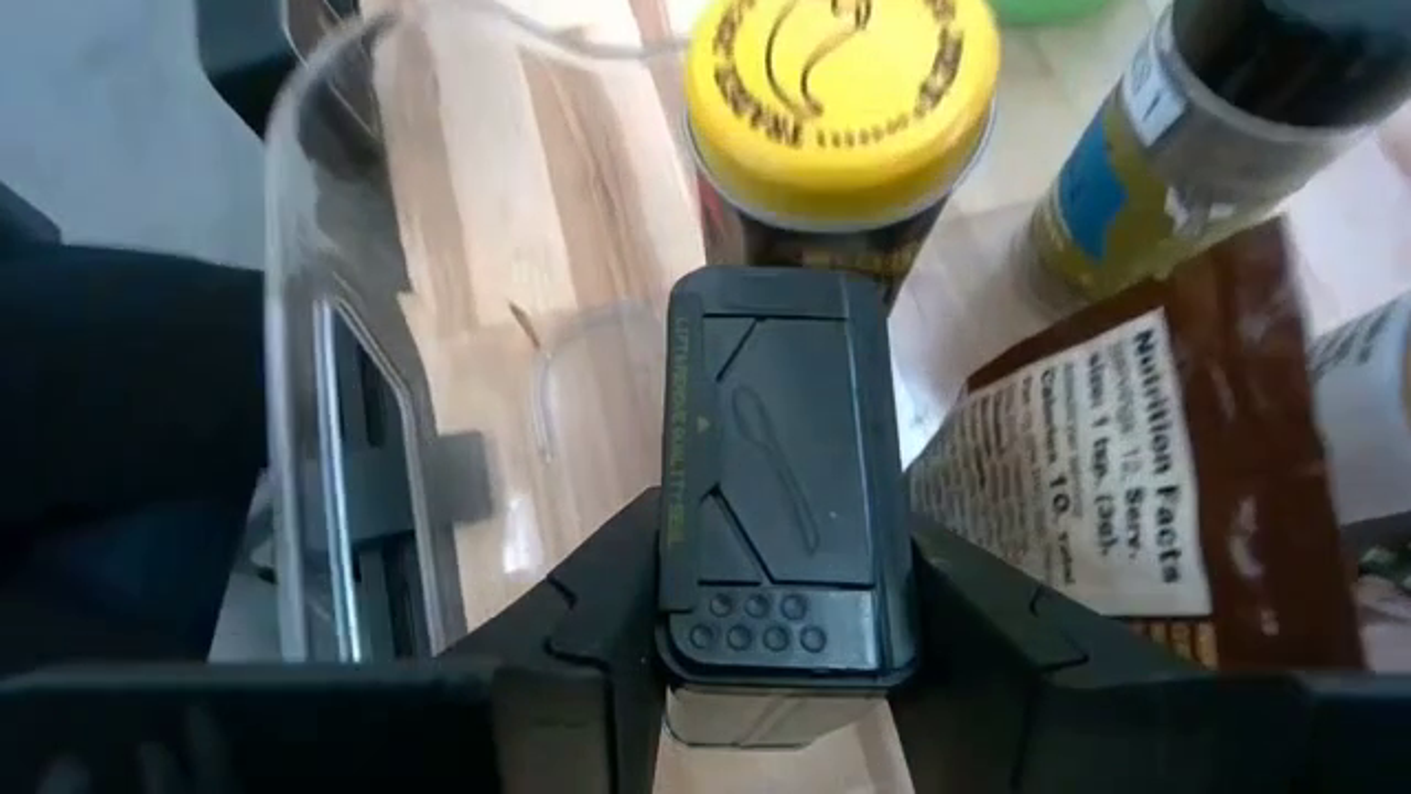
Operator: Give your best guess for how wide the black rectangular cap is. Roughly is fine.
Robot: 1 in, roughly.
Operator: whats closer to the camera the black rectangular cap or the dark-lidded jar near 1235,111
Robot: The black rectangular cap is closest.
Operator: In this picture, how far from the camera is the brown packet? Roughly is fine.
Robot: 4 in, roughly.
Operator: Estimate the distance from the camera to the black rectangular-capped container. Roughly is fine.
Robot: Roughly 3 in.
